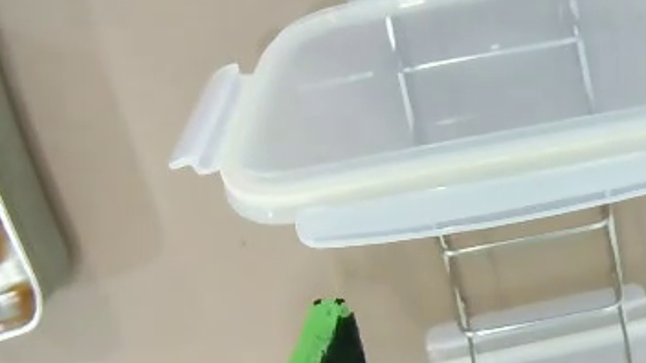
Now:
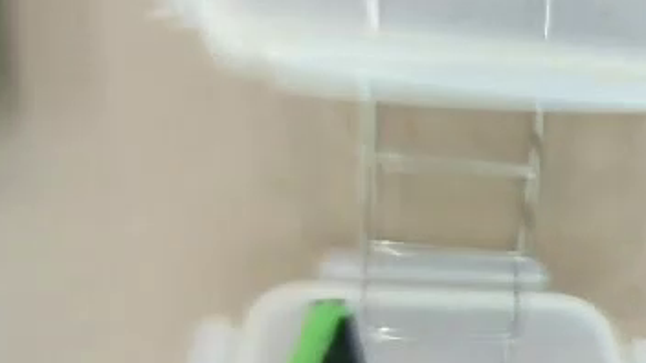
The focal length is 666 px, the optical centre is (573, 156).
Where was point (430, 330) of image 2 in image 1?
out of view
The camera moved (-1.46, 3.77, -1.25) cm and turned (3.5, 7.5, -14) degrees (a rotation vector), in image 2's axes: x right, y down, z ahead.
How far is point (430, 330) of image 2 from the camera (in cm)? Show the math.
In image 1: out of view, so can't triangulate
Depth ≈ 38.4 cm
